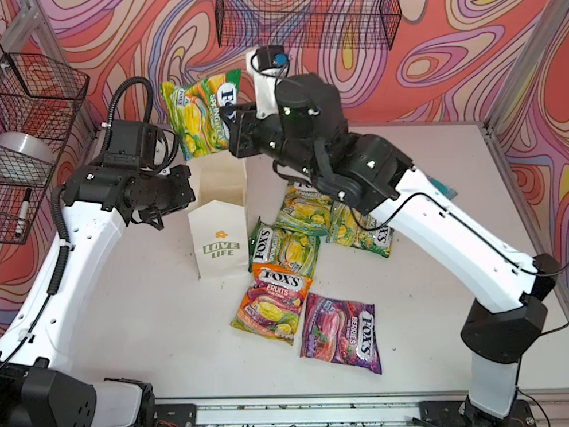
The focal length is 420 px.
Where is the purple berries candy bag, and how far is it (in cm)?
(338, 332), 82.7 cm
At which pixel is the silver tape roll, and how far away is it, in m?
(22, 143), 0.752 m
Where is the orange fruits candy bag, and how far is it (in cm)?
(272, 304), 85.9 cm
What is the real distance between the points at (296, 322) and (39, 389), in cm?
55.5
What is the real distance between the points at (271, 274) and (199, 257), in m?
0.156
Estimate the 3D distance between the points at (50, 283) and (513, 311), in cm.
48.7
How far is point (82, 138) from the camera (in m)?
1.244
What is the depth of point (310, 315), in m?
0.863
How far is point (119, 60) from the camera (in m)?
1.105
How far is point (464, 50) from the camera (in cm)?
111.2
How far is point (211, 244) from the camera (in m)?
0.832
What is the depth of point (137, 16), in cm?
101.8
